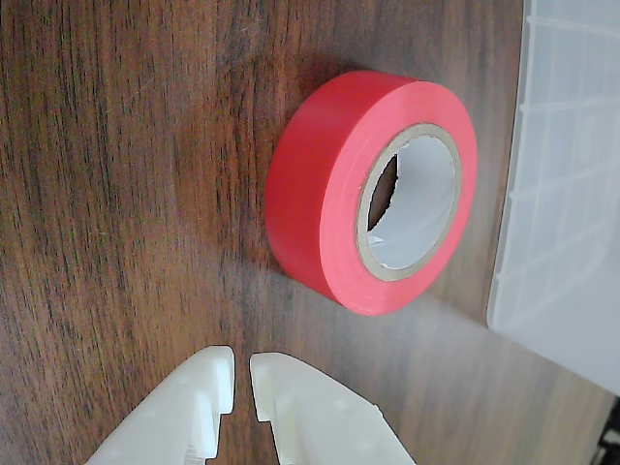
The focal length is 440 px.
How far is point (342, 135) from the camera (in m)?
0.104
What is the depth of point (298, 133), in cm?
11.3
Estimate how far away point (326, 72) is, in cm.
11.9
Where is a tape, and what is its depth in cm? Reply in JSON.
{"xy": [364, 118], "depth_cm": 10.3}
